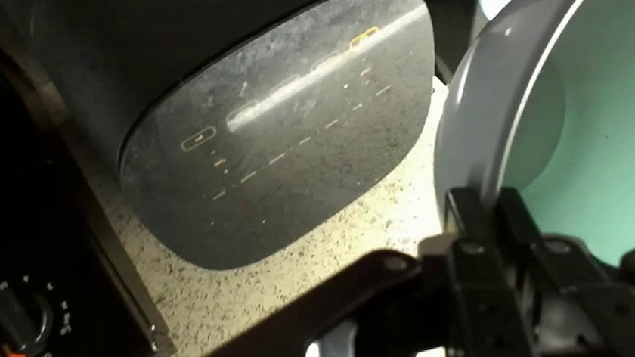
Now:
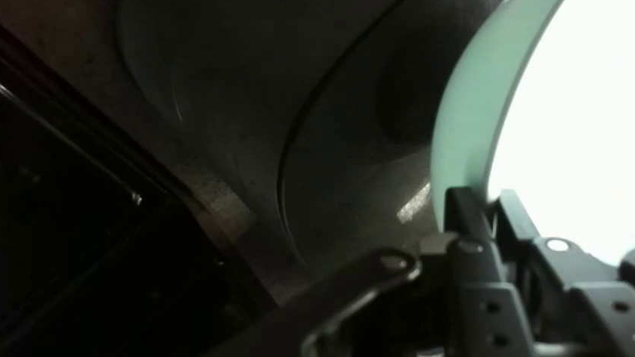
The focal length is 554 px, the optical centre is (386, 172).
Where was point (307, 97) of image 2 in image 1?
[158, 94]
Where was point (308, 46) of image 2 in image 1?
[167, 47]
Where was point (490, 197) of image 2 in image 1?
moved
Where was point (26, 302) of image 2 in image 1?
out of view
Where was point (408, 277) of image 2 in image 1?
on the gripper
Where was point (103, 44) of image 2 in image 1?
out of view
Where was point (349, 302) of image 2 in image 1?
on the gripper
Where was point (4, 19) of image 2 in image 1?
out of view
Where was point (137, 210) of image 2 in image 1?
out of view
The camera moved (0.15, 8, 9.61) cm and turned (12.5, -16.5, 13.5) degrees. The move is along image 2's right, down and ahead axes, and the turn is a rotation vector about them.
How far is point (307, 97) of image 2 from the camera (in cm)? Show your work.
Same point in image 1: (158, 94)
Lens distortion: small
Corrected for the turn = (158, 94) rotated by (-12.5, 16.5, -13.5) degrees = (331, 250)
Disparity in y = 250 - 97 = 153 px
Pixels from centre = 250 - 172 = 78 px
Depth = (focal length * move down - pixels from centre * move ahead) / disparity = (554 * 8 - 78 * 9.61) / 153 = (4432 - 749.58) / 153 = 3682.42 / 153 = 24.1 cm
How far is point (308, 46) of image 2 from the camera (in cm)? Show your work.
Same point in image 1: (167, 47)
Lens distortion: small
Corrected for the turn = (167, 47) rotated by (-12.5, 16.5, -13.5) degrees = (331, 206)
Disparity in y = 206 - 46 = 160 px
Pixels from centre = 206 - 172 = 34 px
Depth = (focal length * move down - pixels from centre * move ahead) / disparity = (554 * 8 - 34 * 9.61) / 160 = (4432 - 326.74) / 160 = 4105.26 / 160 = 25.7 cm
